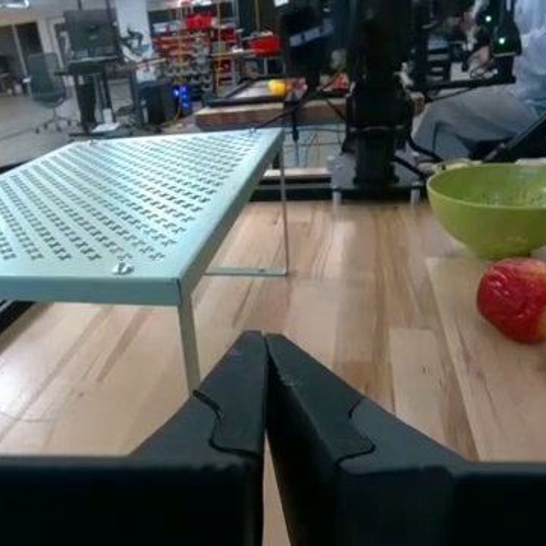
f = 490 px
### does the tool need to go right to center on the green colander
Yes.

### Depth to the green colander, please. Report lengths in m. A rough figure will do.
0.43 meters.

